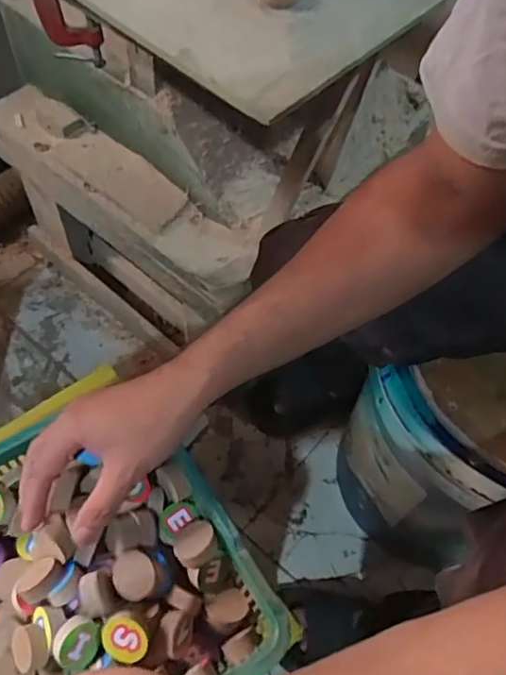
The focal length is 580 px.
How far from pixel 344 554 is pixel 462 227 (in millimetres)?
579

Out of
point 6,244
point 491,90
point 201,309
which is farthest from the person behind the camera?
point 6,244

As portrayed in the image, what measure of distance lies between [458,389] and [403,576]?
1.253 ft

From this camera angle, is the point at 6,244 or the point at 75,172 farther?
the point at 6,244

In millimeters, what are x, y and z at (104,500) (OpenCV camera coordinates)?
(-94, 103, 360)

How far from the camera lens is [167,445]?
0.37 m

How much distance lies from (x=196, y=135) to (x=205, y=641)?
49.5cm

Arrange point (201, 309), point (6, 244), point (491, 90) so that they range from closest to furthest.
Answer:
1. point (491, 90)
2. point (201, 309)
3. point (6, 244)

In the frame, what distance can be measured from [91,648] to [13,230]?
883 mm

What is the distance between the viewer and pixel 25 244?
106.7 centimetres

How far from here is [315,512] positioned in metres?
0.85

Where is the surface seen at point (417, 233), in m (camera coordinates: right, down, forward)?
(0.109, -0.069, 0.385)

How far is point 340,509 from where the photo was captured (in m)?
0.85

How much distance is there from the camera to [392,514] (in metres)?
0.71

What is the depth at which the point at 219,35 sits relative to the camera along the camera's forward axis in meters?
0.41

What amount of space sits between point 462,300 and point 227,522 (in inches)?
10.63

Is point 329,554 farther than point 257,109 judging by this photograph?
Yes

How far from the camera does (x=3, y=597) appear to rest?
1.345 feet

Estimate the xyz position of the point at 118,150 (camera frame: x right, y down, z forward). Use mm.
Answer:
(-169, -234, 721)

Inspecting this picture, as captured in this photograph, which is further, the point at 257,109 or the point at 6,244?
the point at 6,244

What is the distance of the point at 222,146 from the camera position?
65.0 cm

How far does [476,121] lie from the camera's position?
32.6cm

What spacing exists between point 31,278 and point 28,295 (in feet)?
0.13
